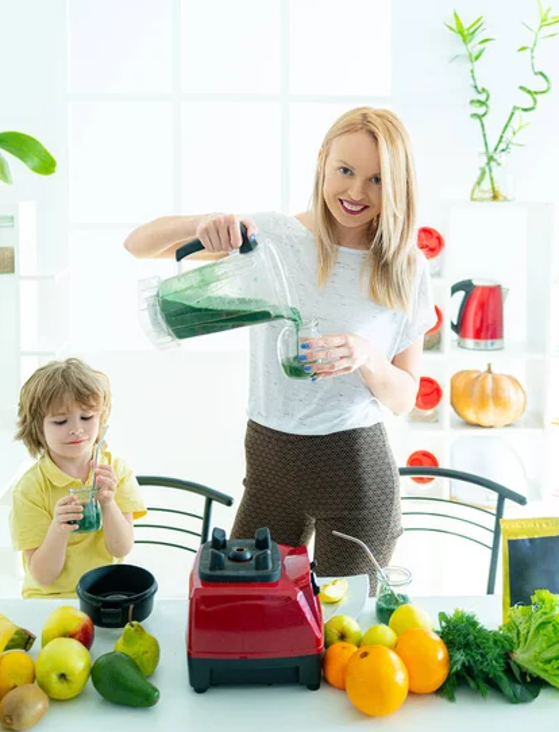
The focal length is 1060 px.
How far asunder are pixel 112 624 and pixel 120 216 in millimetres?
2390

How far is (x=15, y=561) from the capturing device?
122 inches

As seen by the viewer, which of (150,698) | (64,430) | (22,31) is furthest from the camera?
(22,31)

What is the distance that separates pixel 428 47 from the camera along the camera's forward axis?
360 cm

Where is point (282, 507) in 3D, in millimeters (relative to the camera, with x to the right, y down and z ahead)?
(7, 283, 2123)

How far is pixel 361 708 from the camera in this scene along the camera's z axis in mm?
1420

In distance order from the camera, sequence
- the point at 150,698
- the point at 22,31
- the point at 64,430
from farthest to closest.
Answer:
the point at 22,31, the point at 64,430, the point at 150,698

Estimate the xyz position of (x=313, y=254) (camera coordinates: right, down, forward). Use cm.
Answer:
(7, -22, 207)

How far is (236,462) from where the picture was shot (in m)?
3.89

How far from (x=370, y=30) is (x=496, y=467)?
161 cm

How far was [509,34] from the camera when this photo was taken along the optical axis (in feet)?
11.8

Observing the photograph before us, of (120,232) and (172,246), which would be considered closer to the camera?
(172,246)

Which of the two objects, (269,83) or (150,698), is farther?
(269,83)

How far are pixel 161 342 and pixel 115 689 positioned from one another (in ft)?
1.87

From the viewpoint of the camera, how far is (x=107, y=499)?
6.32 ft

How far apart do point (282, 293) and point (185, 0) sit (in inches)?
91.3

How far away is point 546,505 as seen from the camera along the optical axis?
3.67 meters

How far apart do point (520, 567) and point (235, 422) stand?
229cm

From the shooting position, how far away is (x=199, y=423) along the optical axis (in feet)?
12.7

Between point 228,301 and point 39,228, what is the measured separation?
7.04 feet

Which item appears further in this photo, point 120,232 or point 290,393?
point 120,232

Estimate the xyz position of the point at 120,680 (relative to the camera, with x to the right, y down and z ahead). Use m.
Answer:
(-0.21, 0.42, 1.43)

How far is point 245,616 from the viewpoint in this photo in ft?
4.75
